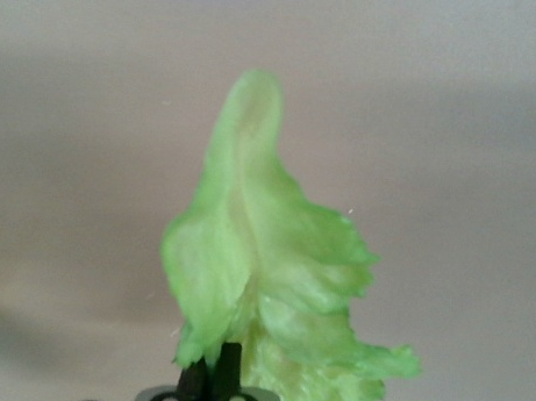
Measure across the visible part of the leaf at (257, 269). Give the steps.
Actual size: about 6.5 cm
Edge pixels: (183, 312), (347, 219)
Size in pixels = sqrt((347 - 183)^2 + (312 - 219)^2) = 189 px
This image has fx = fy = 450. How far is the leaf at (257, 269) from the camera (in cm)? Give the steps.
Depth = focal length * actual size / size in pixels = 450 * 6.5 / 189 = 15.5 cm
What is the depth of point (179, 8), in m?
0.23
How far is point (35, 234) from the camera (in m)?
0.29
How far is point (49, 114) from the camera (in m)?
0.25
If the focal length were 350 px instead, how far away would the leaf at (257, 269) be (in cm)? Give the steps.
Depth = focal length * actual size / size in pixels = 350 * 6.5 / 189 = 12.0 cm
